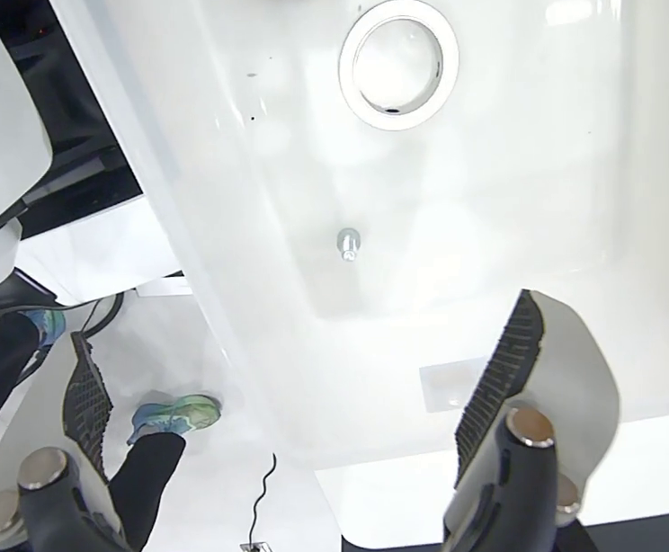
### How much distance separates the camera from the small bolt @ (348, 244)?
A. 394 mm
B. 238 mm
C. 144 mm
B

### Camera-to-pixel (257, 542) range?
A. 2720 mm
B. 4405 mm
C. 1680 mm
C

### From the camera's viewpoint, is pixel (668, 221) closer in than pixel (55, 540)?
A. Yes
B. No
B

